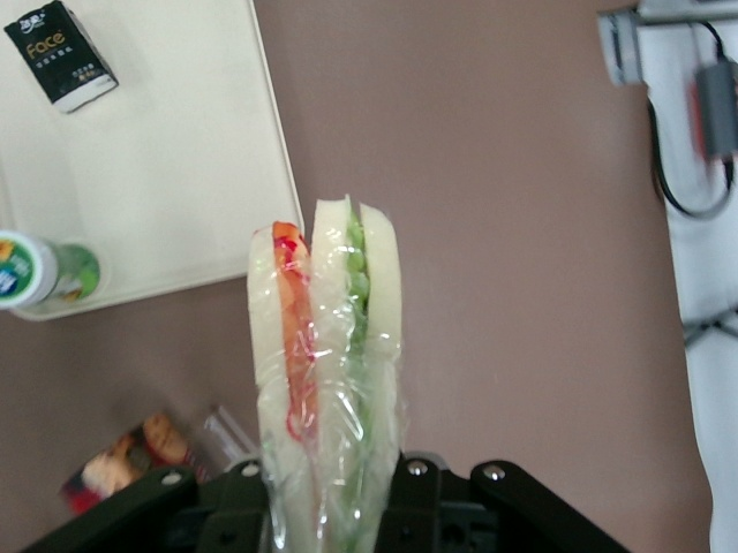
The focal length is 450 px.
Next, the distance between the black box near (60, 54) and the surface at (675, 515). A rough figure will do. 71 cm or so.
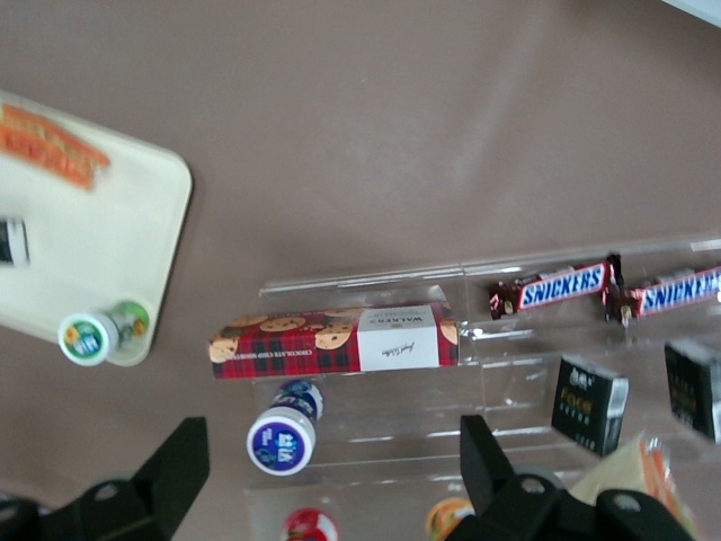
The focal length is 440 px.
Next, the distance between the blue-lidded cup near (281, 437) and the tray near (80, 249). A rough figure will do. 36 cm or so.
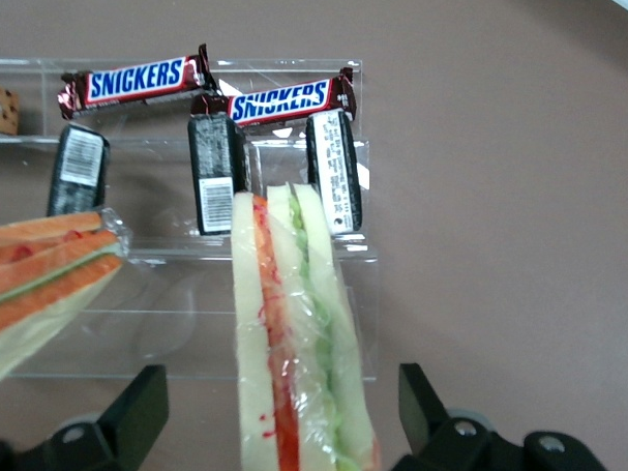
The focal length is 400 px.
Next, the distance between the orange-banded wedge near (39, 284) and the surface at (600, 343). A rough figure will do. 47 cm or so.
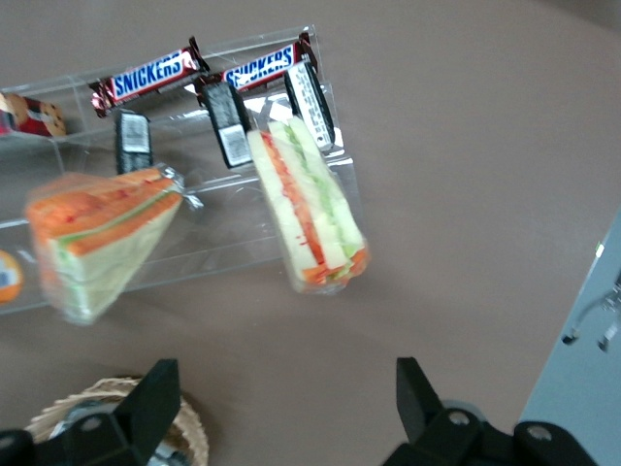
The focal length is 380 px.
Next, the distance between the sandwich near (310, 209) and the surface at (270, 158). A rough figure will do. 6 cm or so.
